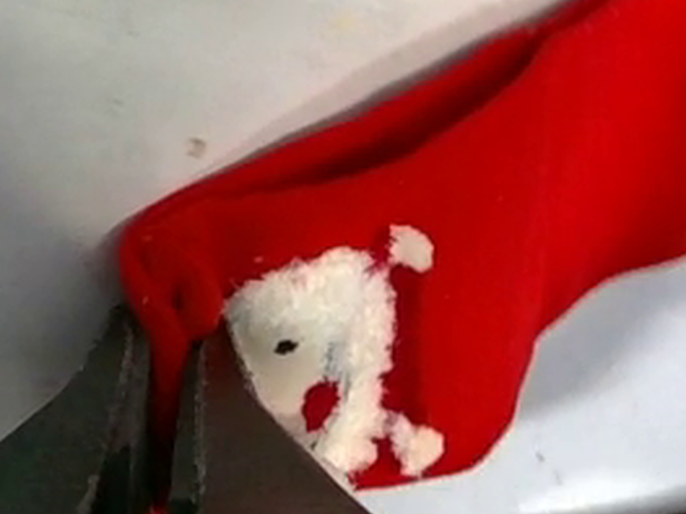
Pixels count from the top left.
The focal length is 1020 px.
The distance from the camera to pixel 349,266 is 15.2 centimeters.
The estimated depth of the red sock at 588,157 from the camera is 19.3 centimeters.
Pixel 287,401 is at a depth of 15.6 centimeters.
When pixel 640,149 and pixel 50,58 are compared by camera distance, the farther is pixel 640,149.
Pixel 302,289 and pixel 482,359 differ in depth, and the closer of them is pixel 302,289.
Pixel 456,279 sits 16.7 centimeters from the camera.
